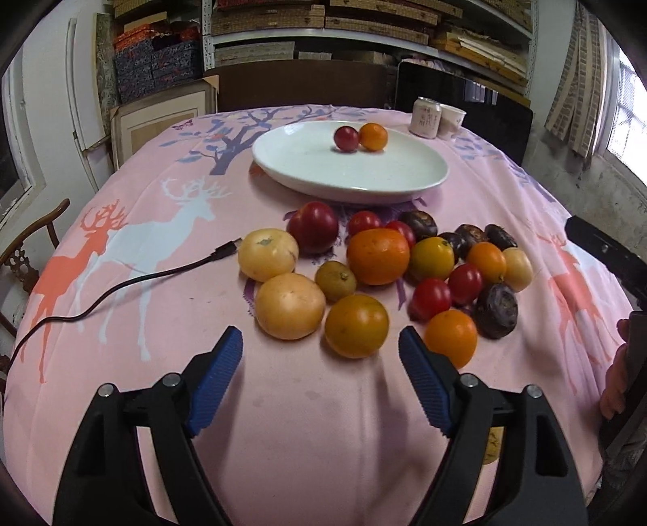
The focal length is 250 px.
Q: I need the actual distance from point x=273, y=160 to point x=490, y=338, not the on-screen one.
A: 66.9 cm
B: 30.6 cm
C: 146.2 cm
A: B
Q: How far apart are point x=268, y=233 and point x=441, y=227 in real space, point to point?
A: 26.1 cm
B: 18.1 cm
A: B
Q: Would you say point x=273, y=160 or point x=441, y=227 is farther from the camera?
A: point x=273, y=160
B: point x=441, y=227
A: A
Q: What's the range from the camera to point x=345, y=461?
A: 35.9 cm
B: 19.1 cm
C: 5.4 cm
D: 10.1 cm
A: D
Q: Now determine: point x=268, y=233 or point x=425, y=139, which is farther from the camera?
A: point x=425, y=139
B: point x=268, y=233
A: A
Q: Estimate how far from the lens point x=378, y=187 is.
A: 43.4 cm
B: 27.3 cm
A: B
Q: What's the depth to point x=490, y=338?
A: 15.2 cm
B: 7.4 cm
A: A
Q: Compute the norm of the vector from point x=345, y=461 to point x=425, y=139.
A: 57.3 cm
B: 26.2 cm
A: A
